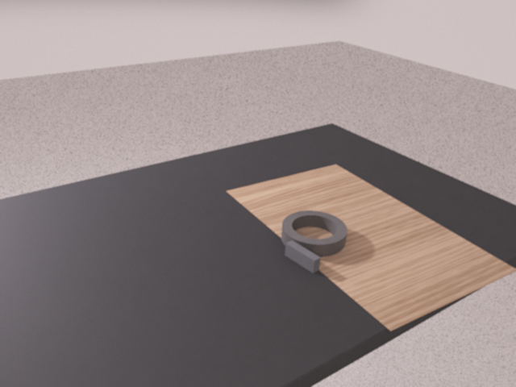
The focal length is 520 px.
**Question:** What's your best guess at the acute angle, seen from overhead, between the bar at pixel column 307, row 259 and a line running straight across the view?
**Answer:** 48 deg

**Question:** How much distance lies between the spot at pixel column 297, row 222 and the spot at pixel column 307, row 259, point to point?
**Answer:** 11 cm

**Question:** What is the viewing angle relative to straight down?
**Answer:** 62 deg

